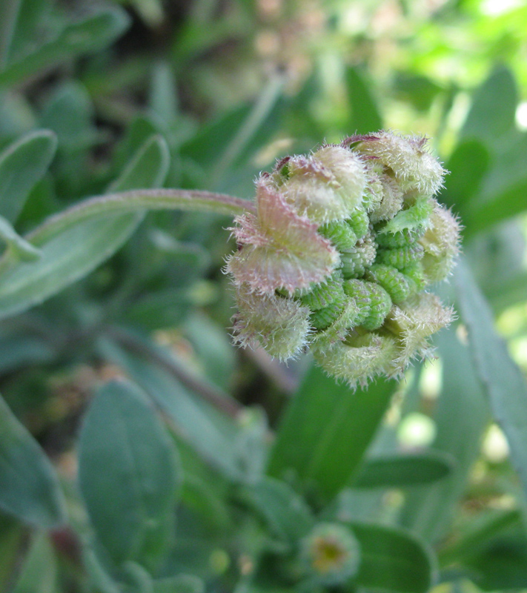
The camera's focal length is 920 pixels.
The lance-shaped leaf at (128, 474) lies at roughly 13 cm from the camera.
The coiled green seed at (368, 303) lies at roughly 10 cm from the camera.
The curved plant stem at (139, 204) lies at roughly 10 cm from the camera.
